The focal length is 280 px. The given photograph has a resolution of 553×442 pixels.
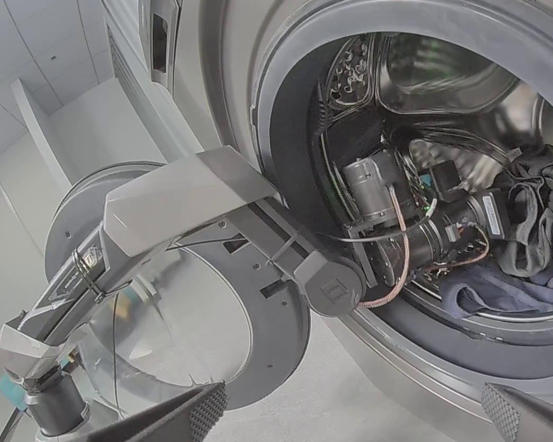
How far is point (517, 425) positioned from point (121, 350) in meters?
0.562

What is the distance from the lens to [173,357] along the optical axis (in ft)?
1.459

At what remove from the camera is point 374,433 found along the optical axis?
1.526ft

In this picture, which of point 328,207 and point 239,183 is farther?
point 328,207

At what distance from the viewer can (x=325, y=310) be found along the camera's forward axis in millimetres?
225

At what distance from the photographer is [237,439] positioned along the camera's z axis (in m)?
0.681

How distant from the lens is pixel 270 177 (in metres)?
0.275

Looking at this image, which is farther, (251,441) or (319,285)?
(251,441)

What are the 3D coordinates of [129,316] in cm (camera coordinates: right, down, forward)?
(-24.3, 14.6, 42.0)

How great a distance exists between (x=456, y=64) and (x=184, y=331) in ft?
1.851

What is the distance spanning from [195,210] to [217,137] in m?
0.141

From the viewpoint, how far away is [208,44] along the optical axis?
0.708ft

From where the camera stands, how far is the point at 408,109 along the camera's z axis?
0.422 m

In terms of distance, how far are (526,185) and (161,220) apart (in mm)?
362

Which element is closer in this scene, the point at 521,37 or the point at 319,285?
the point at 521,37

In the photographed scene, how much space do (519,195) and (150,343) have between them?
578 millimetres

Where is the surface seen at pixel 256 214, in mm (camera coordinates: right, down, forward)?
(-16, -5, 235)

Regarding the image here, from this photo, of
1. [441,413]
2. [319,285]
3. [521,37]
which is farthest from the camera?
[441,413]

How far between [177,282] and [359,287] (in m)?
0.263

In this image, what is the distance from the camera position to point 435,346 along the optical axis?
9.64 inches

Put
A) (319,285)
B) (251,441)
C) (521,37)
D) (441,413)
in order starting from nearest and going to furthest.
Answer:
(521,37)
(319,285)
(441,413)
(251,441)

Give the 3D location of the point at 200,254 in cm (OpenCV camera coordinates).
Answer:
(-9.9, 4.2, 36.0)

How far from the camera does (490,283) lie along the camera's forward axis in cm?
23.4
